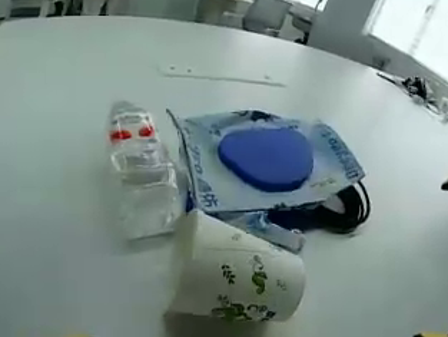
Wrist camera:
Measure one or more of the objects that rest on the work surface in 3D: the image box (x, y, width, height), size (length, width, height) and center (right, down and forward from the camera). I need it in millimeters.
white paper cup: [167, 211, 138, 110], [88, 42, 64], [8, 77, 189] mm

